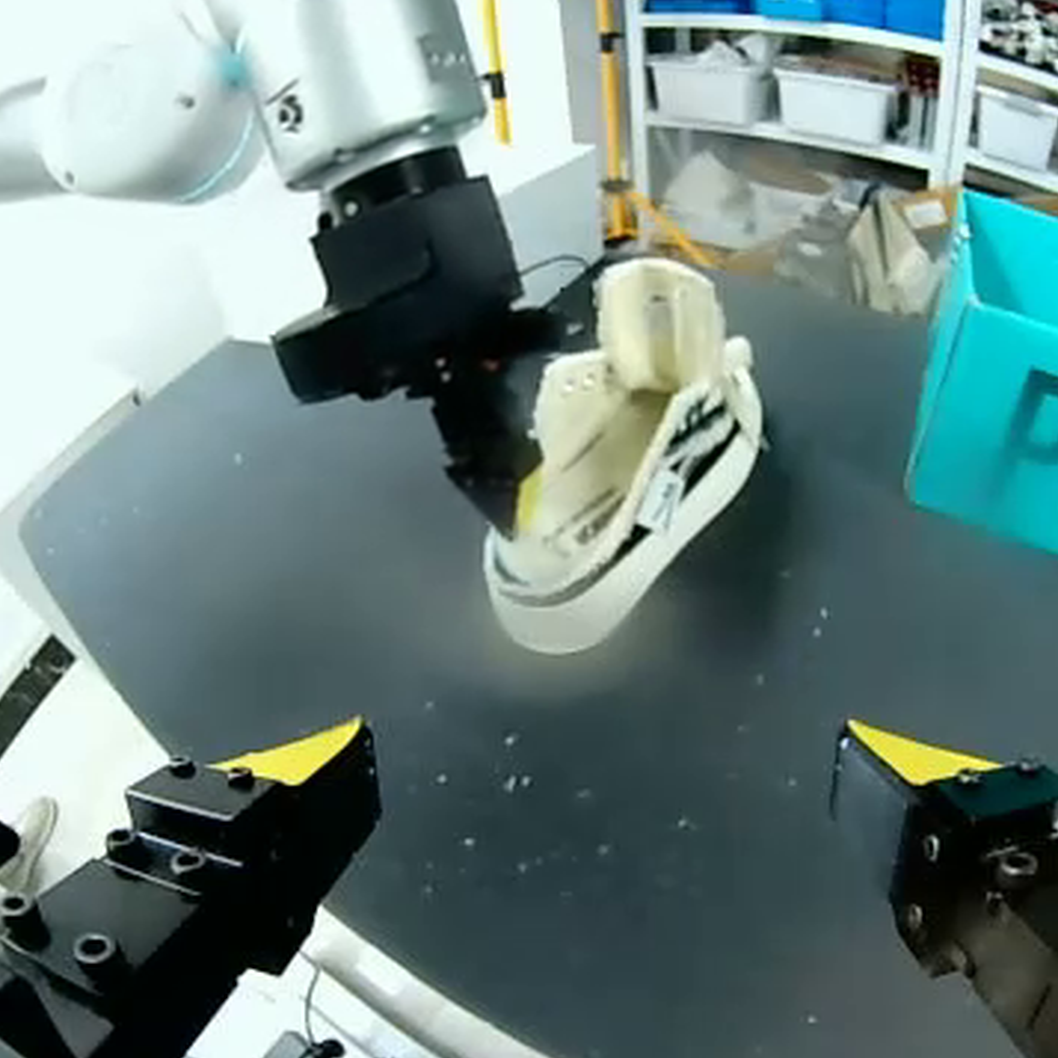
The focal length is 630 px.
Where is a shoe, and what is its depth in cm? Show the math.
Position in the image: (638, 511)
Endpoints: (515, 638), (718, 307)
Span in pixels = √((718 − 515)² + (638 − 307)²) = 388 px
Actual span ≈ 21.3 cm
Depth = focal length × actual span ÷ span in pixels = 630 × 21.3 ÷ 388 = 34.6 cm
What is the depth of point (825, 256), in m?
1.65
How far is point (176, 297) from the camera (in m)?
1.24
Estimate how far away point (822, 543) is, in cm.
37.8
